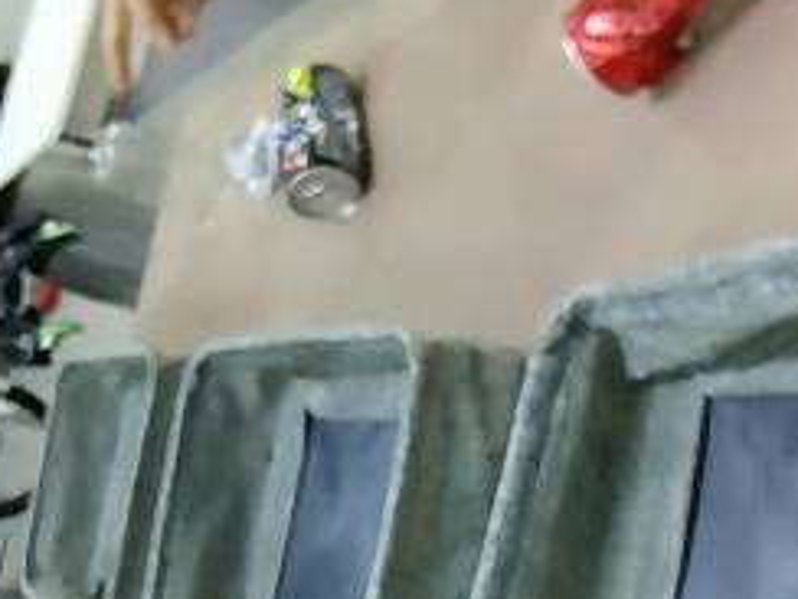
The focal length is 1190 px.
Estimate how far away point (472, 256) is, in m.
0.659
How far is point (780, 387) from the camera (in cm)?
42.2
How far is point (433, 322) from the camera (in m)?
0.683
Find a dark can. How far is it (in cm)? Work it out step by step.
Location: (322, 165)
Edge pixels: (279, 144), (364, 144)
Apparent size = 364 - 279 = 85 px
Actual size ≈ 6.0 cm
Distance = focal length * actual size / apparent size = 1190 * 6.0 / 85 = 84.0 cm
